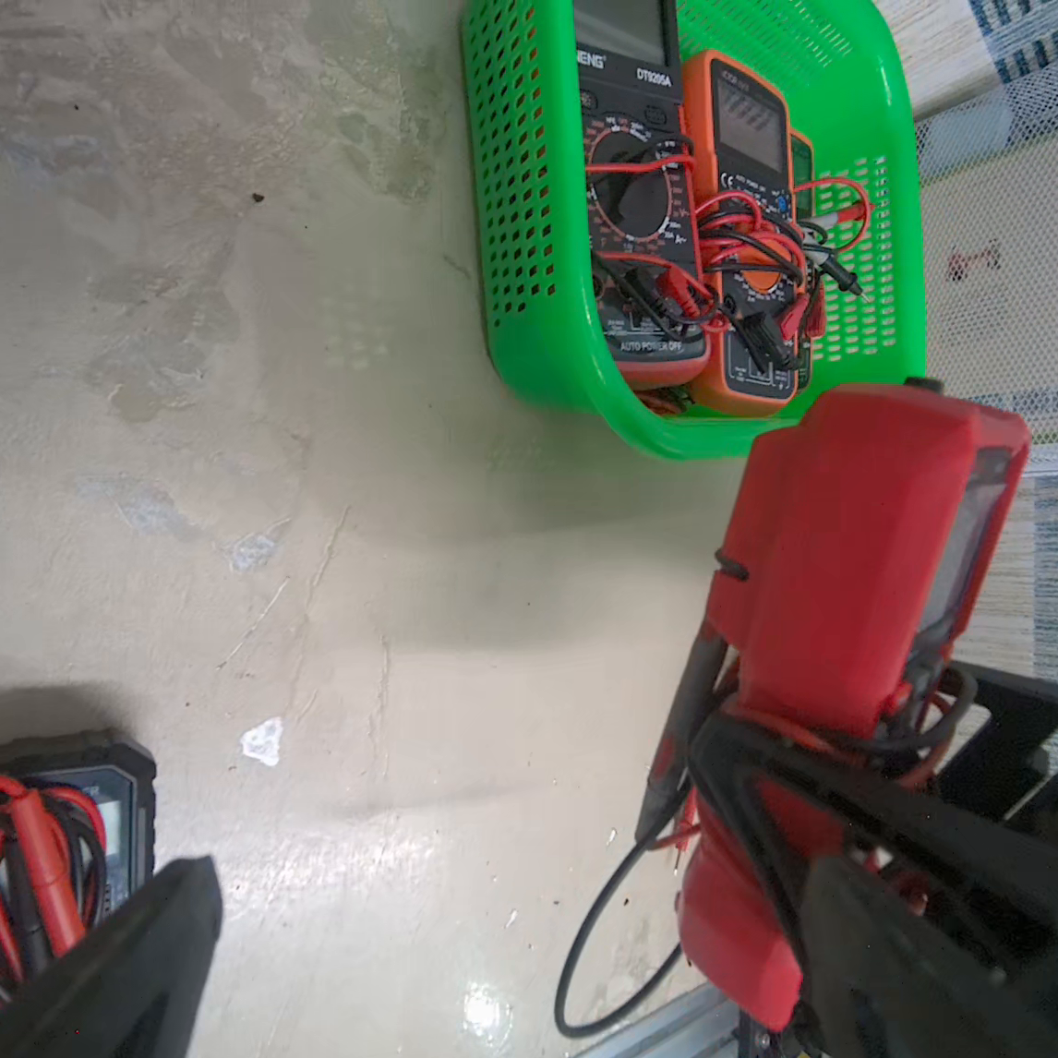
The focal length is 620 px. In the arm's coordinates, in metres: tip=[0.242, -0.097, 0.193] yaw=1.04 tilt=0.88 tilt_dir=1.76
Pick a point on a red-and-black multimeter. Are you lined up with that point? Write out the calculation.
Red-and-black multimeter: pixel (739, 117)
Spot straight below the gripper: (194, 713)
Offset right in the image ≈ 0.231 m
Offset up in the image ≈ 0.271 m
Image right, in the arm's axes = (cos(yaw), sin(yaw)) = (cos(1.04), sin(1.04)) = (0.506, 0.862)
Image up, in the arm's axes = (-sin(yaw), cos(yaw)) = (-0.862, 0.506)
Move = offset right × image right + offset up × image up = 0.231 × (0.506, 0.862) + 0.271 × (-0.862, 0.506) = (-0.117, 0.336) m
New position = tip + move = (0.242, -0.097) + (-0.117, 0.336) = (0.125, 0.239) m
Length of the move = √((-0.117)² + 0.336²) = 0.356 m
Lined up (within 0.02 m)? 0.356 ≥ 0.02, so no
